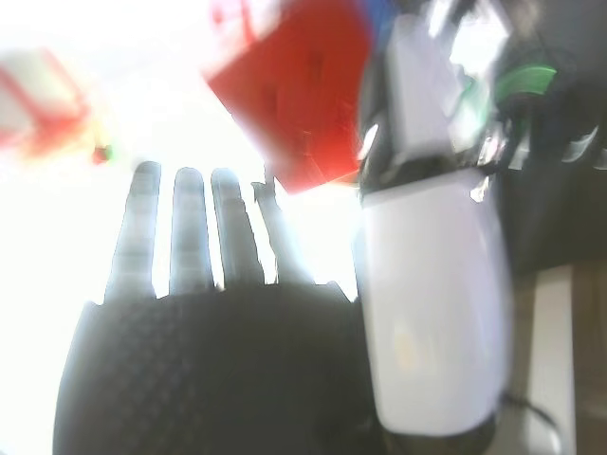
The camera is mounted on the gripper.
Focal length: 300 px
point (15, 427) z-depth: 0.241 metres
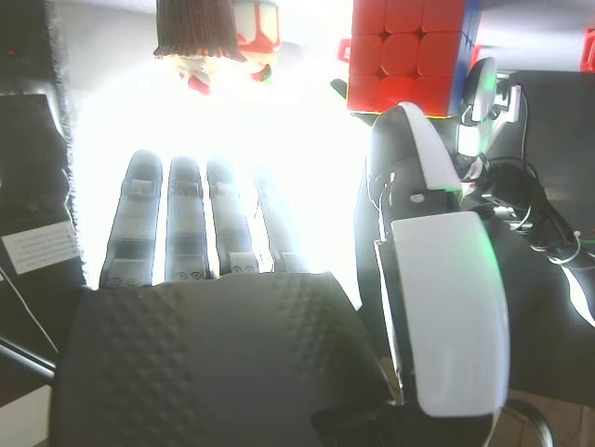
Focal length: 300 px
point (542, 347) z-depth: 0.906 metres
